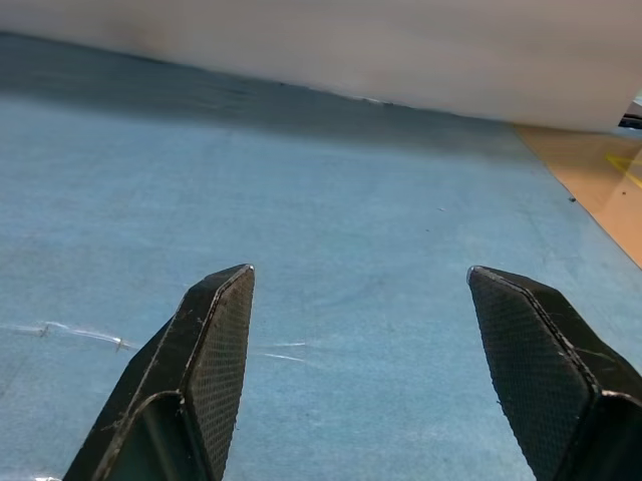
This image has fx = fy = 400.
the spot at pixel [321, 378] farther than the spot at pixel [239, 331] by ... 12.2 cm
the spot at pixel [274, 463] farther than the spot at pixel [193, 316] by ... 9.9 cm
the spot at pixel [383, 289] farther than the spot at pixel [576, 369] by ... 21.1 cm
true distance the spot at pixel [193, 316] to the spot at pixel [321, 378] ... 15.1 cm
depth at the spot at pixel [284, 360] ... 21.8 cm
